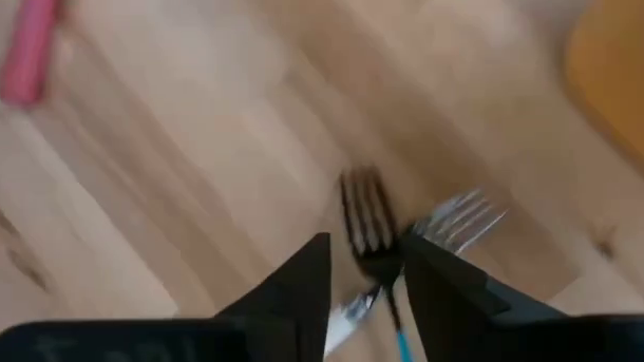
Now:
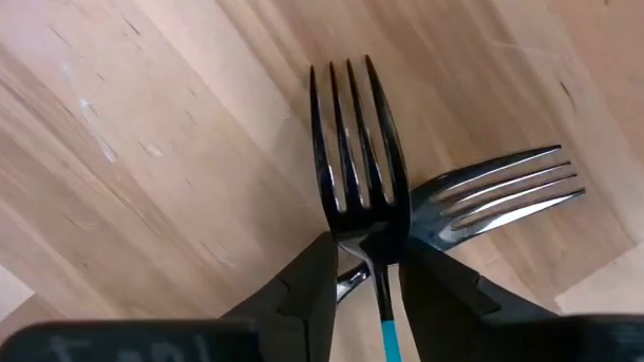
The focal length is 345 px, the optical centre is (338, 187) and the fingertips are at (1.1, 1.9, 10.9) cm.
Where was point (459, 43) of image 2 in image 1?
[431, 148]
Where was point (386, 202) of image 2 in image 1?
[386, 248]
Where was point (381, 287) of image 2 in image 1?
[393, 301]
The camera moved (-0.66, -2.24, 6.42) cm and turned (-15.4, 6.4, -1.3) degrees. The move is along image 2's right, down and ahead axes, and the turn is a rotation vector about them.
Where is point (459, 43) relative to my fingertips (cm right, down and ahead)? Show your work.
In image 1: (431, 148)
Lens distortion: small
Corrected for the turn = (431, 148) rotated by (15.4, -6.4, 1.3) degrees = (397, 53)
Shift in x = 397 - 459 = -62 px
Pixels from centre = 397 - 338 = 59 px
Depth = (focal length * move right - pixels from centre * move ahead) / shift = (345 * (-0.66) - 59 * 6.42) / (-62) = (-227.7 - 378.78) / (-62) = -606.48 / (-62) = 9.8 cm
Right of the camera = (x - centre x) * depth / focal length = (459 - 338) * 9.8 / 345 = 3.4 cm
Down from the camera = (y - centre y) * depth / focal length = (43 - 187) * 9.8 / 345 = -4.1 cm
Offset = (right, down, depth) - fingertips = (3.4, -4.1, 9.8) - (1.1, 1.9, 10.9) = (2.3, -6.0, -1.1) cm
Is that point where the fingertips would close? no
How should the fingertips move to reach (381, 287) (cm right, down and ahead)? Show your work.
In image 1: (393, 301)
Lens distortion: small
Corrected for the turn = (393, 301) rotated by (15.4, -6.4, 1.3) degrees = (351, 204)
Shift in y = 204 - 287 = -83 px
Pixels from centre = 204 - 187 = 17 px
Depth = (focal length * move down - pixels from centre * move ahead) / shift = (345 * (-2.24) - 17 * 6.42) / (-83) = (-772.8 - 109.14) / (-83) = -881.94 / (-83) = 10.6 cm
Right of the camera = (x - centre x) * depth / focal length = (381 - 338) * 10.6 / 345 = 1.3 cm
Down from the camera = (y - centre y) * depth / focal length = (287 - 187) * 10.6 / 345 = 3.1 cm
Offset = (right, down, depth) - fingertips = (1.3, 3.1, 10.6) - (1.1, 1.9, 10.9) = (0.2, 1.2, -0.3) cm
Is that point where the fingertips would close? maybe
